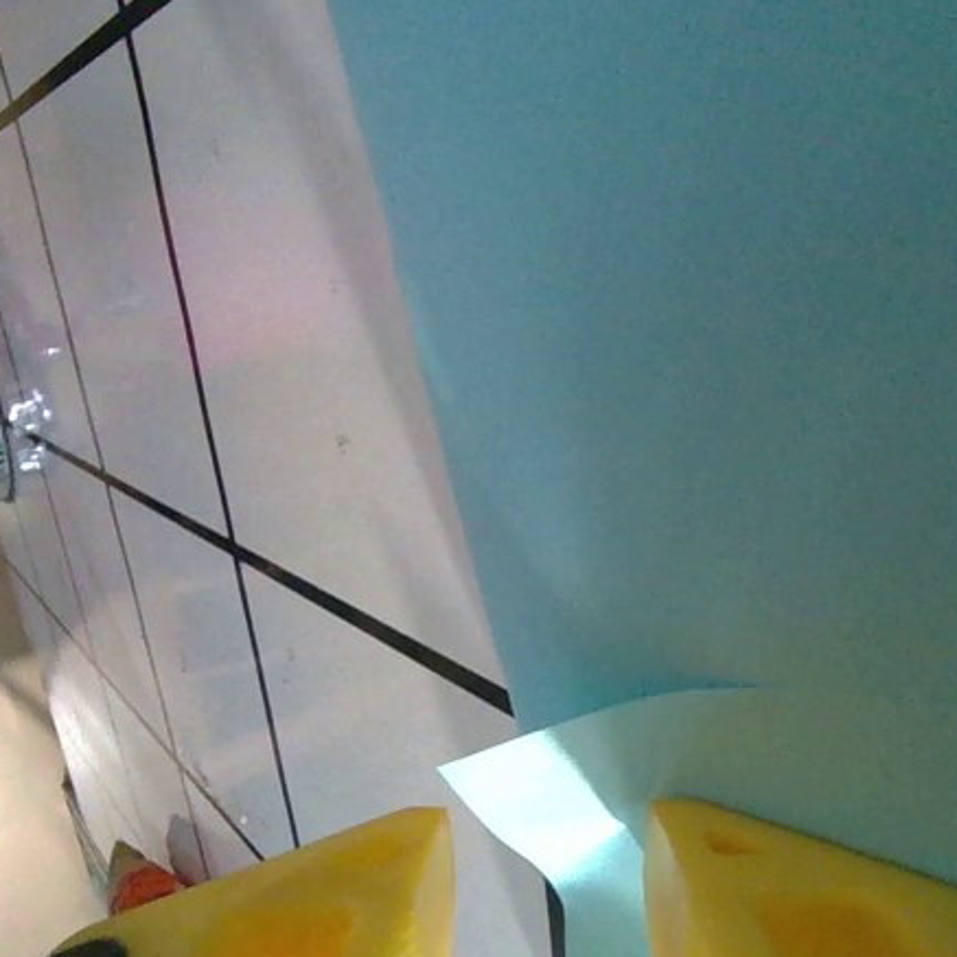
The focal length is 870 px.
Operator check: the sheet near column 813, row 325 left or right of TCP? Right.
